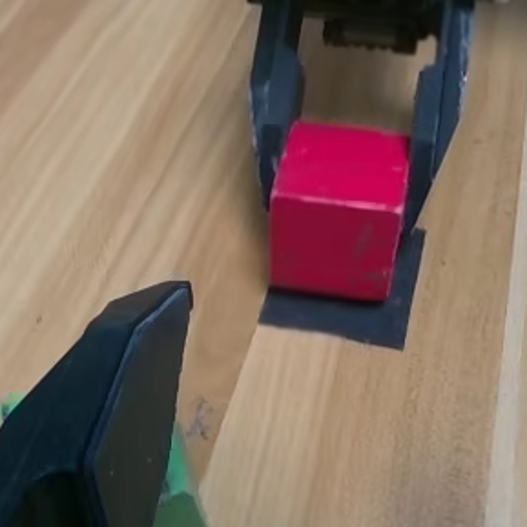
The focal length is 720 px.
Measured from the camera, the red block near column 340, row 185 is 22 centimetres away.
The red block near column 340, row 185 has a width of 4 centimetres.
